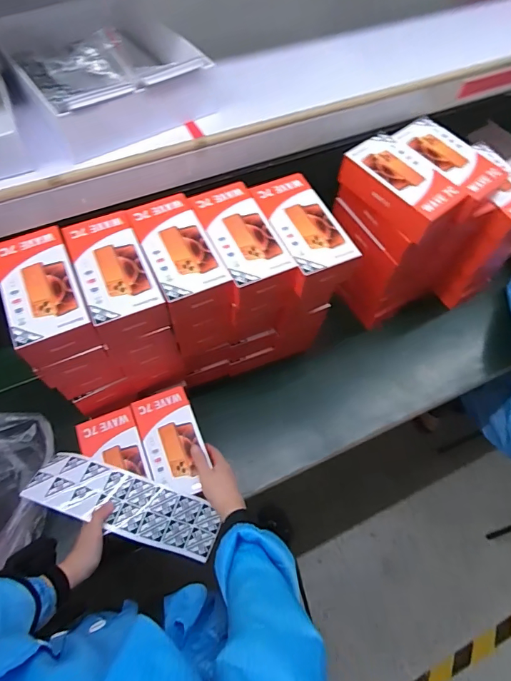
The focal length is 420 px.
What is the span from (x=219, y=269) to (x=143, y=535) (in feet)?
1.310

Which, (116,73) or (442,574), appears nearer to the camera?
(116,73)

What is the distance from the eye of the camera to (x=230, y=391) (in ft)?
2.761

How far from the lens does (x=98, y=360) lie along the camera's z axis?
0.588 metres

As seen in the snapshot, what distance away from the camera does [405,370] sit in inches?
34.18

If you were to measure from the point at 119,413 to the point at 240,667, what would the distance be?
438mm

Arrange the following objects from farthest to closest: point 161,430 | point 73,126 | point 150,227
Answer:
point 161,430 > point 150,227 > point 73,126

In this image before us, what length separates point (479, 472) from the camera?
1.616 meters

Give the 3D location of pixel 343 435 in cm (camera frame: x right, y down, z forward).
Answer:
(17.2, 18.7, 82.3)

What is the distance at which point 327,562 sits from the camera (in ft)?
4.757

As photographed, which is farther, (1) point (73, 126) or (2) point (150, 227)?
(2) point (150, 227)

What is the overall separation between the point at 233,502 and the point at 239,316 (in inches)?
11.28

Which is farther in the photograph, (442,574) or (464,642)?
(442,574)

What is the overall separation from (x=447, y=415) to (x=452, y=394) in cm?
85.2

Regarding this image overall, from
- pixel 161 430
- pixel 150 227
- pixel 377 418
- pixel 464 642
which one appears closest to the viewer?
pixel 150 227

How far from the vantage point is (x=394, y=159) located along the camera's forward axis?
689 mm

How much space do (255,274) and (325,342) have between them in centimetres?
43.5

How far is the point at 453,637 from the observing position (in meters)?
1.261

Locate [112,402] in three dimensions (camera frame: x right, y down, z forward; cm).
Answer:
(-23.9, 10.3, 69.8)

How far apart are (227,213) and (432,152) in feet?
1.208

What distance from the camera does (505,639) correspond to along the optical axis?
4.065ft

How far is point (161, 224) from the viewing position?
60.7 centimetres

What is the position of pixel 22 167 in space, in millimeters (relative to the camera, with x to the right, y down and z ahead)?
(-298, -221, 537)
